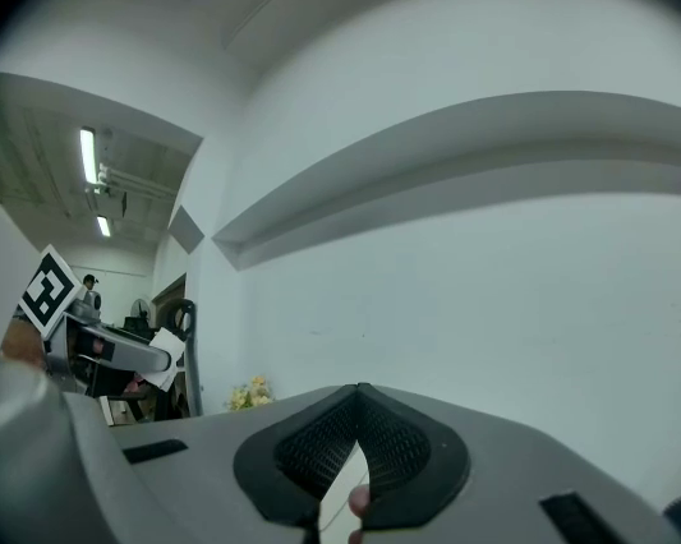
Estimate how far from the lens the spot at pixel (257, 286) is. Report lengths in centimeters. Estimated at 83.0 centimeters.
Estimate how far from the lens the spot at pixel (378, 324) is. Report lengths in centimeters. Estimated at 46.5 centimeters.
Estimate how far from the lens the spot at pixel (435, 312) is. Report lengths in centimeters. Estimated at 39.0 centimeters.
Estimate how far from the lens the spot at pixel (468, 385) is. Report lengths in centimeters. Estimated at 31.3 centimeters.
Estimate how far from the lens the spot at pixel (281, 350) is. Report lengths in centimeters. Estimated at 66.9 centimeters.
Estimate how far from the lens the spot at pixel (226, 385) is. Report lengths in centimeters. Estimated at 79.4 centimeters.
